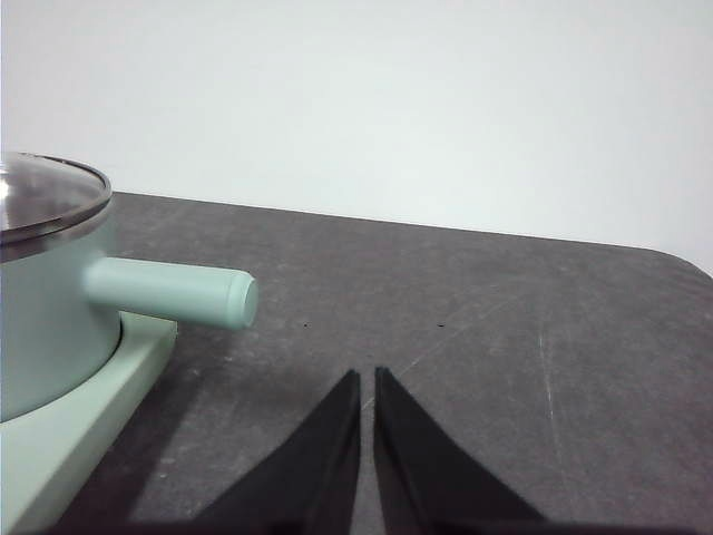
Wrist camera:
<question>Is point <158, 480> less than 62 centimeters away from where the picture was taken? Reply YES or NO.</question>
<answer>YES.</answer>
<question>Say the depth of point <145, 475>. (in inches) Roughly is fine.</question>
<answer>11 inches.</answer>
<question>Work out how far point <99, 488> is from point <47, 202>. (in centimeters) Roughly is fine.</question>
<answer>17 centimeters.</answer>
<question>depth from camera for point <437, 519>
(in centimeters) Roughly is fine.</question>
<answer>7 centimeters.</answer>
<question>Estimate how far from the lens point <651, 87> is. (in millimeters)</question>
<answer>656 millimeters.</answer>
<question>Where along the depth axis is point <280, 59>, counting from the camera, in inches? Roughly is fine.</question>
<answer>26 inches.</answer>
